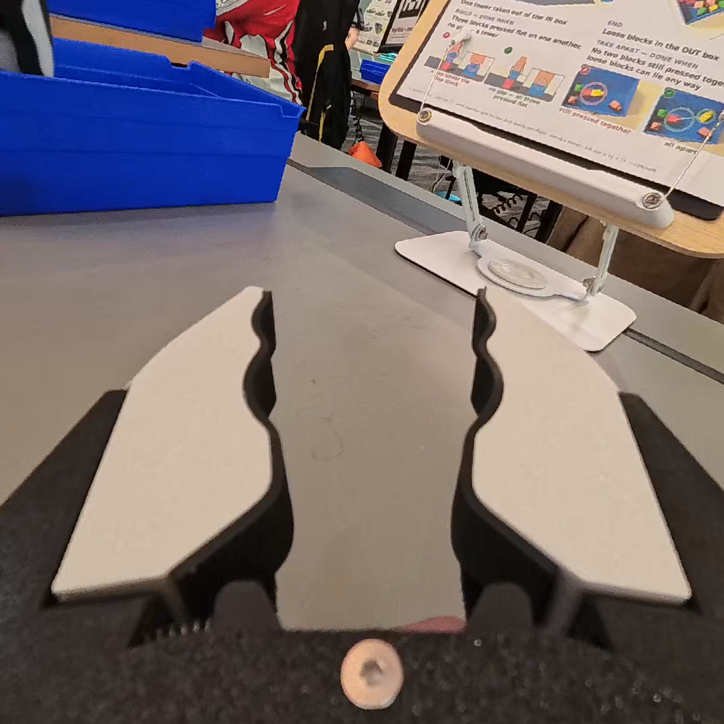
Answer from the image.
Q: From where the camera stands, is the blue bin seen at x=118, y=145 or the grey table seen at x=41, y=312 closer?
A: The grey table
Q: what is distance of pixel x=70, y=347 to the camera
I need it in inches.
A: Approximately 10.7 inches
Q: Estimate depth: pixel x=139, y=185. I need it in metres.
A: Approximately 0.422 metres
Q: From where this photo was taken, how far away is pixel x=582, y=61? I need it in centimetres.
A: Approximately 36.7 centimetres
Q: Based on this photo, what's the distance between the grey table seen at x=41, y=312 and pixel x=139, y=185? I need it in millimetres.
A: Approximately 181 millimetres
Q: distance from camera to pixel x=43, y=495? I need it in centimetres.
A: Approximately 7.4 centimetres
